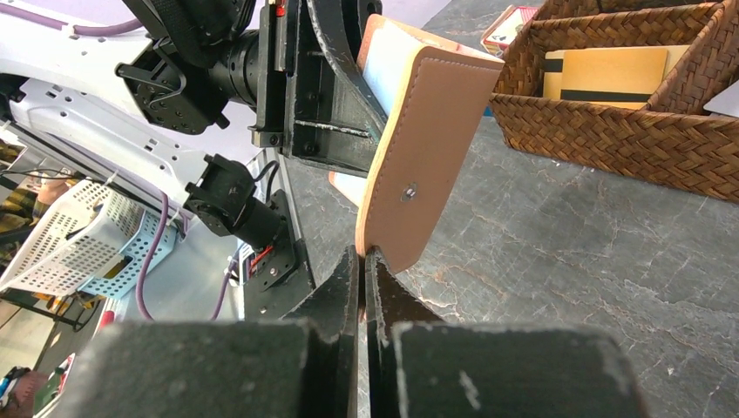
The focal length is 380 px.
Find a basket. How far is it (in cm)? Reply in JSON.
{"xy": [85, 228], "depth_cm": 70.3}
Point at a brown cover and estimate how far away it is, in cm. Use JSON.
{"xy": [450, 78], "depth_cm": 12.7}
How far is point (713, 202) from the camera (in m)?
0.255
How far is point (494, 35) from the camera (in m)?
0.495
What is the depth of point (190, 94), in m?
0.293
